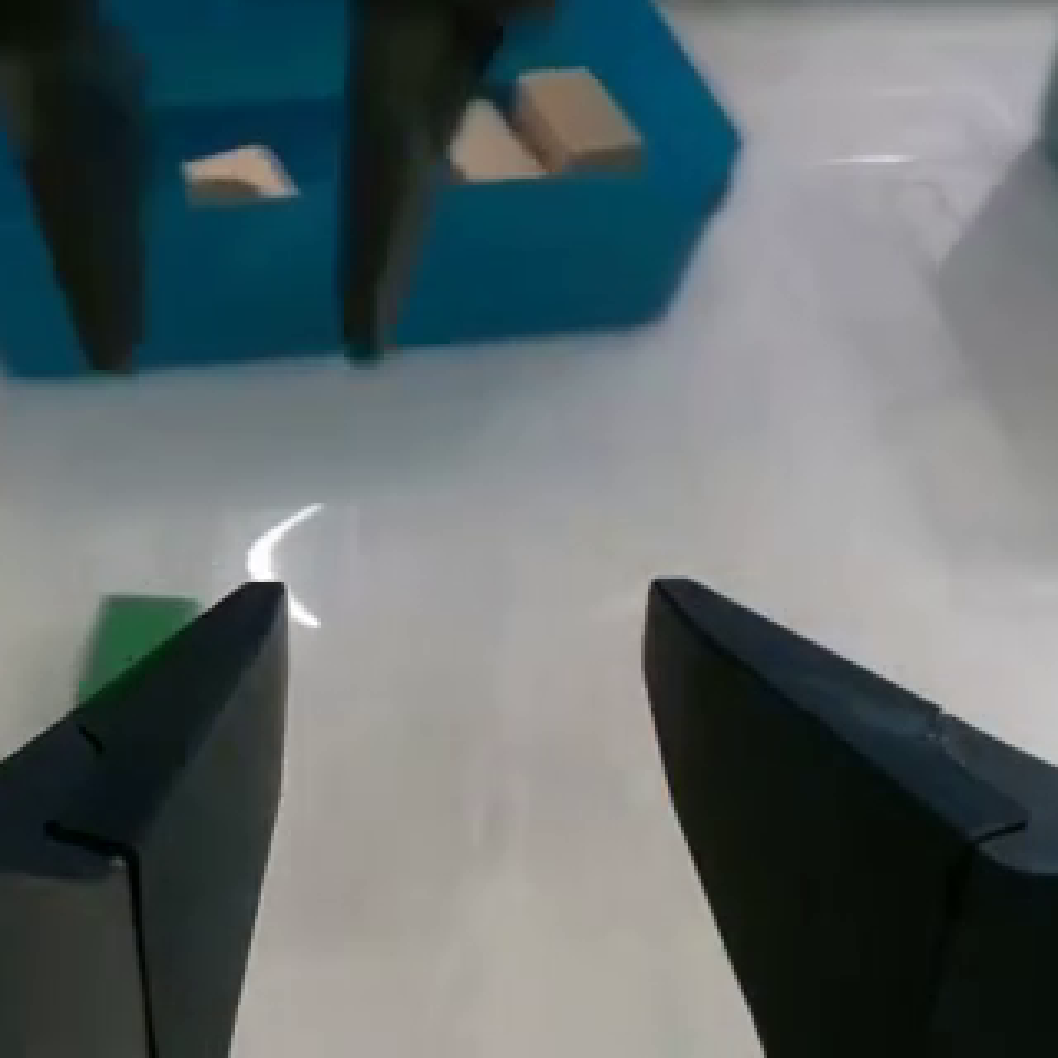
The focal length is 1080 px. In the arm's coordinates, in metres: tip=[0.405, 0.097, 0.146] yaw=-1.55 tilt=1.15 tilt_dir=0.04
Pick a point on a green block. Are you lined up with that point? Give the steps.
Green block: at (143, 616)
Spot straight below the gripper: below the picture
Error right in the picture ≈ -0.080 m
Error up in the picture ≈ 0.102 m
Picture right, in the arm's axes = (cos(yaw), sin(yaw)) = (cos(-1.55), sin(-1.55)) = (0.021, -1.000)
Picture up, in the arm's axes = (-sin(yaw), cos(yaw)) = (1.000, 0.021)
Move = error right · picture right + error up · picture up = -0.080 · (0.021, -1.000) + 0.102 · (1.000, 0.021) = (0.100, 0.082) m
Goal = tip + move = (0.405, 0.097) + (0.100, 0.082) = (0.505, 0.179) m
Distance to move = √(0.100² + 0.082²) = 0.129 m
Lined up (within 0.02 m)? 0.129 ≥ 0.02, so no
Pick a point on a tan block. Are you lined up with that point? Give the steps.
Tan block: at (570, 117)
Spot straight below the gripper: below the picture
Error right in the picture ≈ 0.049 m
Error up in the picture ≈ 0.311 m
Picture right, in the arm's axes = (cos(yaw), sin(yaw)) = (cos(-1.55), sin(-1.55)) = (0.021, -1.000)
Picture up, in the arm's axes = (-sin(yaw), cos(yaw)) = (1.000, 0.021)
Move = error right · picture right + error up · picture up = 0.049 · (0.021, -1.000) + 0.311 · (1.000, 0.021) = (0.312, -0.042) m
Goal = tip + move = (0.405, 0.097) + (0.312, -0.042) = (0.717, 0.055) m
Distance to move = √(0.312² + (-0.042)²) = 0.315 m
Lined up (within 0.02 m)? 0.315 ≥ 0.02, so no
